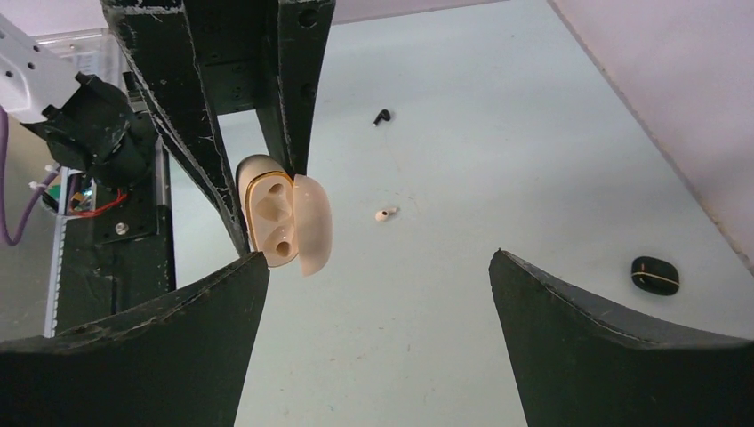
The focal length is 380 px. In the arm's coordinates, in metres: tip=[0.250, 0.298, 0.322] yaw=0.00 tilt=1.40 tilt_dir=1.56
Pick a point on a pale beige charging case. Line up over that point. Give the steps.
Pale beige charging case: at (284, 202)
Going straight down, the gripper lands at: (361, 369)
Error right in the picture ~ -0.042 m
Error up in the picture ~ 0.030 m
Picture right, in the arm's axes = (cos(yaw), sin(yaw)) = (cos(0.00), sin(0.00)) = (1.000, 0.000)
Picture up, in the arm's axes = (-sin(yaw), cos(yaw)) = (0.000, 1.000)
Move = error right * picture right + error up * picture up = -0.042 * (1.000, 0.000) + 0.030 * (0.000, 1.000) = (-0.042, 0.030) m
New position = tip + move = (0.250, 0.298) + (-0.042, 0.030) = (0.208, 0.328) m
Length of the move = sqrt((-0.042)**2 + 0.030**2) = 0.052 m
Lined up before the move (within 0.02 m)? 0.052 >= 0.02, so no
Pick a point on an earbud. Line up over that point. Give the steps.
Earbud: at (383, 213)
Going straight down, the gripper lands at: (361, 369)
Error right in the picture ~ 0.024 m
Error up in the picture ~ 0.191 m
Picture right, in the arm's axes = (cos(yaw), sin(yaw)) = (cos(0.00), sin(0.00)) = (1.000, 0.000)
Picture up, in the arm's axes = (-sin(yaw), cos(yaw)) = (0.000, 1.000)
Move = error right * picture right + error up * picture up = 0.024 * (1.000, 0.000) + 0.191 * (0.000, 1.000) = (0.024, 0.191) m
New position = tip + move = (0.250, 0.298) + (0.024, 0.191) = (0.274, 0.489) m
Length of the move = sqrt(0.024**2 + 0.191**2) = 0.193 m
Lined up before the move (within 0.02 m)? 0.193 >= 0.02, so no
